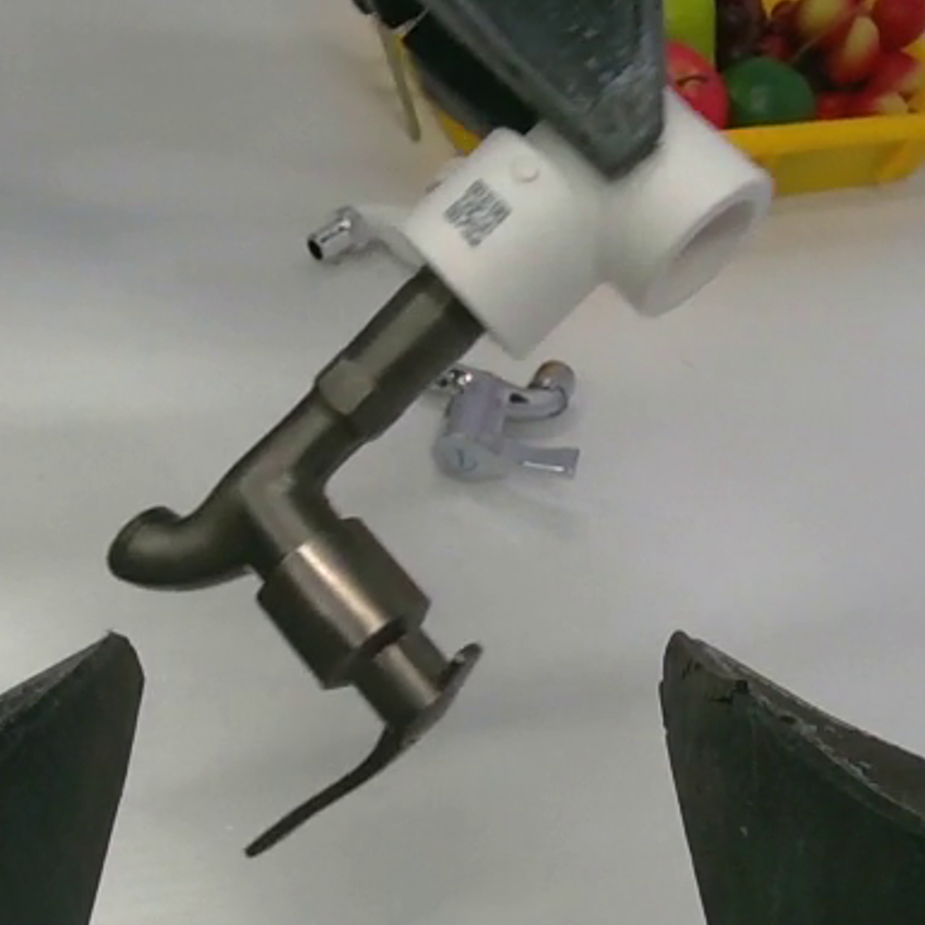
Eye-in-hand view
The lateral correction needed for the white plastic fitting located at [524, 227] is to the right.
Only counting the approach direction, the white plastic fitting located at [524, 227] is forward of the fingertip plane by 7.6 centimeters.
